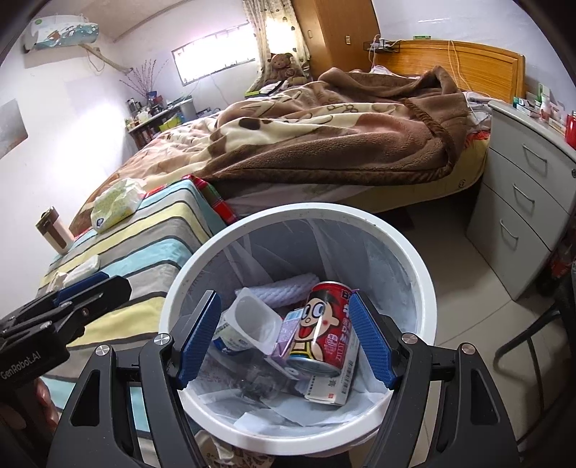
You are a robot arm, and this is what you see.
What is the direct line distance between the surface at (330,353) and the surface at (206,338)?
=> 0.113 m
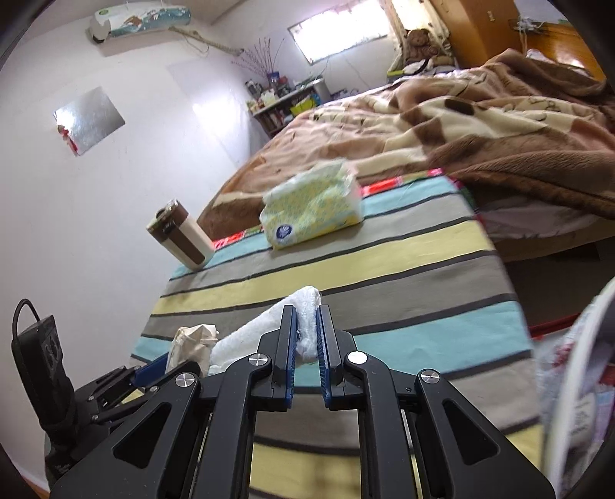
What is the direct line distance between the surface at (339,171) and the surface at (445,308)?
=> 0.206 m
